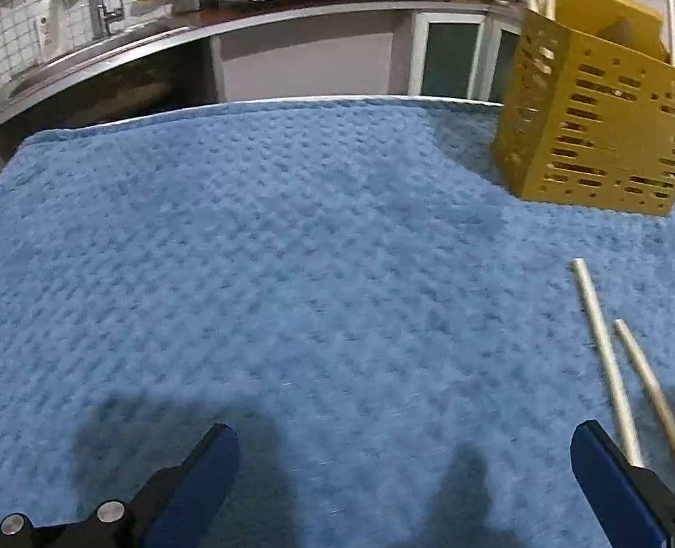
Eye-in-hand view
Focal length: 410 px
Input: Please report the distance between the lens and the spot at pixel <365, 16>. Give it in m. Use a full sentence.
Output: Measured from the camera, the spot at pixel <365, 16> is 0.994 m away.
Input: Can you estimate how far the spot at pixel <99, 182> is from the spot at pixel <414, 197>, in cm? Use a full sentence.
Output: Taking depth into account, the spot at pixel <414, 197> and the spot at pixel <99, 182> are 25.5 cm apart.
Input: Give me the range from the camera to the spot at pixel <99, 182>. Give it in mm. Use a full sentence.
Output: Looking through the camera, the spot at pixel <99, 182> is about 294 mm away.
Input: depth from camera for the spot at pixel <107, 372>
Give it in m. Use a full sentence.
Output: The spot at pixel <107, 372> lies at roughly 0.173 m from the camera.
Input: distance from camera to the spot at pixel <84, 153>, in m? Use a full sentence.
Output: Along the camera's viewing axis, the spot at pixel <84, 153> is 0.336 m out.
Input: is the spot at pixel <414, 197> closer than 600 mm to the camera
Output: Yes.
